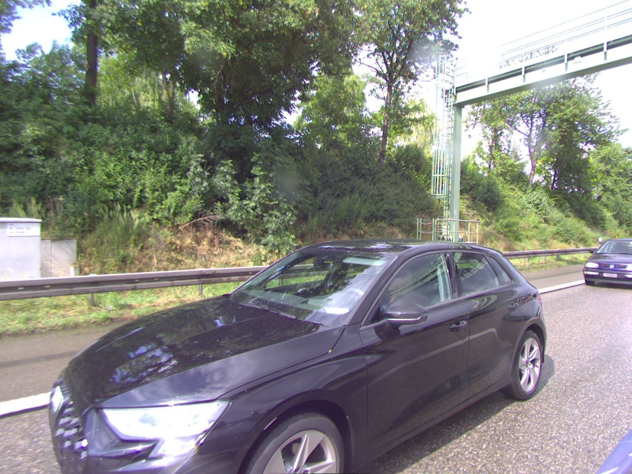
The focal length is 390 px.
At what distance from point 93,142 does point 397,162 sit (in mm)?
16980

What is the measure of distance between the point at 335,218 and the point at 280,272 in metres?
12.5

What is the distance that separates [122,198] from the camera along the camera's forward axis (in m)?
11.3

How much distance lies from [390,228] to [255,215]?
22.4 ft

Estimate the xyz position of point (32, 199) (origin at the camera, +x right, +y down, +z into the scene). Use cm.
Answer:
(-697, -89, 989)

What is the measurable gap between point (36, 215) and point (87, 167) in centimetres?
177

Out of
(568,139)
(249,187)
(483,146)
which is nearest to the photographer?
(249,187)

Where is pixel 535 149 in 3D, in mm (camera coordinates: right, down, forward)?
(22868, -8703, 39895)

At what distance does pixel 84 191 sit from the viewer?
1060cm

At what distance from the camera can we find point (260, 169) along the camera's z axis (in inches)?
501

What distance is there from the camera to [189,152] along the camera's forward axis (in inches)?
565

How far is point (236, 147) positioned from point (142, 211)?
367 cm

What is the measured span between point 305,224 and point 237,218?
309 centimetres

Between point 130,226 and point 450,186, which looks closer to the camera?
point 130,226

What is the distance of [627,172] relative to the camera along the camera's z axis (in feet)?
153

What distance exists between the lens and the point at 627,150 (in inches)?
1734

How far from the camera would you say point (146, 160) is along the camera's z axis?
12.2 m

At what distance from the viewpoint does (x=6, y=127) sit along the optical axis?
10.8 meters

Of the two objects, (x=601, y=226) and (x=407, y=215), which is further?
(x=601, y=226)

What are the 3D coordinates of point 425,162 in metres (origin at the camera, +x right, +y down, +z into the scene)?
(6.25, -4.08, 22.15)

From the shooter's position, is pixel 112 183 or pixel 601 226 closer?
pixel 112 183

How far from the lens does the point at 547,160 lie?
1586 inches

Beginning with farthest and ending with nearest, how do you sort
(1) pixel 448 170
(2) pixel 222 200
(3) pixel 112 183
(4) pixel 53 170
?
1. (1) pixel 448 170
2. (2) pixel 222 200
3. (3) pixel 112 183
4. (4) pixel 53 170
